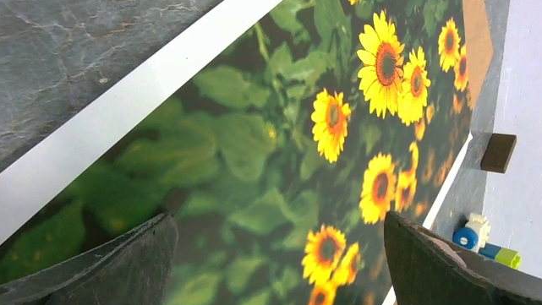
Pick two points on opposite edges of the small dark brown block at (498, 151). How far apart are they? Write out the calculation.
Physical size ≈ 5.9 cm
Edges: (491, 172), (505, 134)
Size in the image = sqrt((505 - 491)^2 + (172 - 134)^2) = 40 px
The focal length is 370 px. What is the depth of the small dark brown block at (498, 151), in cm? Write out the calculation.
Distance = focal length * physical size / size in the image = 370 * 5.9 / 40 = 54.6 cm
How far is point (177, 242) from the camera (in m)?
0.157
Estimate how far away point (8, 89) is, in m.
0.106
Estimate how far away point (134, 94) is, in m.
0.132
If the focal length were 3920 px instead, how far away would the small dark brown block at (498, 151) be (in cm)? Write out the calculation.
Distance = focal length * physical size / size in the image = 3920 * 5.9 / 40 = 578.2 cm
